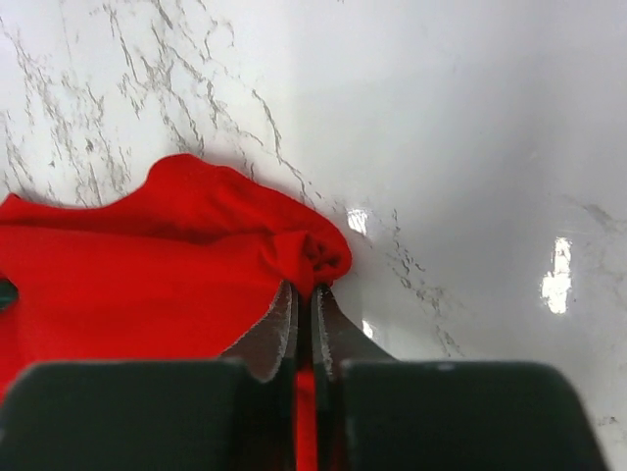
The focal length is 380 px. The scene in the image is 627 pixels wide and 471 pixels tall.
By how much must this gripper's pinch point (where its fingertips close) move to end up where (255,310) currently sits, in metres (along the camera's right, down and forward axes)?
(-0.022, 0.010, 0.011)

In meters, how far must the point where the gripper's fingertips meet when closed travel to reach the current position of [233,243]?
0.037

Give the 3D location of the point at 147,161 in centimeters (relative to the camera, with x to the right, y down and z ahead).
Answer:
(-7.9, -3.6, 18.4)

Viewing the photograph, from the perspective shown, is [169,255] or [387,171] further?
[169,255]

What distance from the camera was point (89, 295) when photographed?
205 mm

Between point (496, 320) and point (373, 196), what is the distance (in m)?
0.059

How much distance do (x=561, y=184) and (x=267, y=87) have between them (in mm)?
106

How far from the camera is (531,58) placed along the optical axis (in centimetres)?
10.8

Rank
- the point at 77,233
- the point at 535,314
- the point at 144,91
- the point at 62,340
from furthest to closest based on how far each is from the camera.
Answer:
the point at 62,340 → the point at 77,233 → the point at 144,91 → the point at 535,314

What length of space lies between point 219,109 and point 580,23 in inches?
4.90

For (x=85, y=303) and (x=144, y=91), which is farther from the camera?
(x=85, y=303)

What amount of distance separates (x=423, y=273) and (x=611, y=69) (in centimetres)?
7.8

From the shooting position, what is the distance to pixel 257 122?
0.501 ft

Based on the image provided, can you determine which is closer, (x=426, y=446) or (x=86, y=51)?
(x=426, y=446)

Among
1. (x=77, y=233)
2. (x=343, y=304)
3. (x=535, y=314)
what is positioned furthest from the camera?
(x=77, y=233)

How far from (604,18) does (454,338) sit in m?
0.103

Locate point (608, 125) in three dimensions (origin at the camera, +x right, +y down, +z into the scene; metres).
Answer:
(0.081, -0.030, 0.103)

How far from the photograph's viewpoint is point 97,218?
197mm

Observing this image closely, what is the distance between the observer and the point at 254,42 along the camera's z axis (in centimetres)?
14.6

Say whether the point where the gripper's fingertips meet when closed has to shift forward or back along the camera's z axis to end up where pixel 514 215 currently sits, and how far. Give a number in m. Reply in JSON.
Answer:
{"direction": "back", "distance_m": 0.031}

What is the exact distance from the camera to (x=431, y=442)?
1.18 inches

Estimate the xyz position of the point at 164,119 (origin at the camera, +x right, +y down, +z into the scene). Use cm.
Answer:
(-6.7, -5.4, 17.4)

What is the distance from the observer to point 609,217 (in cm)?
10.7

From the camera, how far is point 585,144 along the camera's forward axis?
0.349 ft

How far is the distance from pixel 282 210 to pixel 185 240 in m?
0.054

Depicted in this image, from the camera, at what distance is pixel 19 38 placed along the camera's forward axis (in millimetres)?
209

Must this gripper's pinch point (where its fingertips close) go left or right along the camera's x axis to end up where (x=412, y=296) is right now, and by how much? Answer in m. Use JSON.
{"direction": "right", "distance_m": 0.038}
